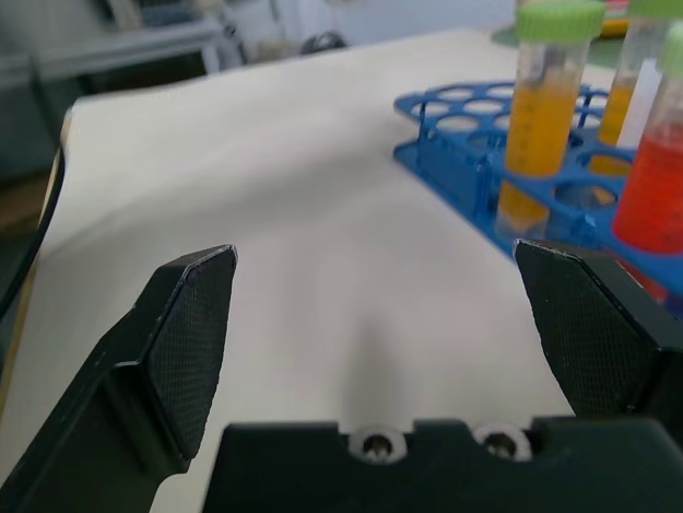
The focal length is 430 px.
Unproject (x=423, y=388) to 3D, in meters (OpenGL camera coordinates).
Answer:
(0.032, -0.052, -0.171)

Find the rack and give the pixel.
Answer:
(452,124)

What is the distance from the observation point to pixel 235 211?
29.3 centimetres

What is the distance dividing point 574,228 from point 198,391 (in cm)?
17.5

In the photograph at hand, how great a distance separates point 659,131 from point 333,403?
0.494 ft

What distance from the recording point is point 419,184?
303 millimetres

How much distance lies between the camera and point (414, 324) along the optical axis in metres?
0.199

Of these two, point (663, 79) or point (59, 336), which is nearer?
point (663, 79)

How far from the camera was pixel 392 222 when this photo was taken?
0.267m

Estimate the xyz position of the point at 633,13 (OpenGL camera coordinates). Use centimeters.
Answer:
(13.9, 11.5, -20.5)

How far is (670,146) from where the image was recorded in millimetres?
144

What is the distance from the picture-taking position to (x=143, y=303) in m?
0.070

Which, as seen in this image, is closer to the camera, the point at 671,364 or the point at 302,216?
the point at 671,364

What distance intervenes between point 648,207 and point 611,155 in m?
0.085

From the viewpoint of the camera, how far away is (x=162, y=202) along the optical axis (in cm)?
31.2

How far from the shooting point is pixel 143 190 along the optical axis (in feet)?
1.083

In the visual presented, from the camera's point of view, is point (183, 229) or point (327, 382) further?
point (183, 229)

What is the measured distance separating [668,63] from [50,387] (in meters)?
0.268
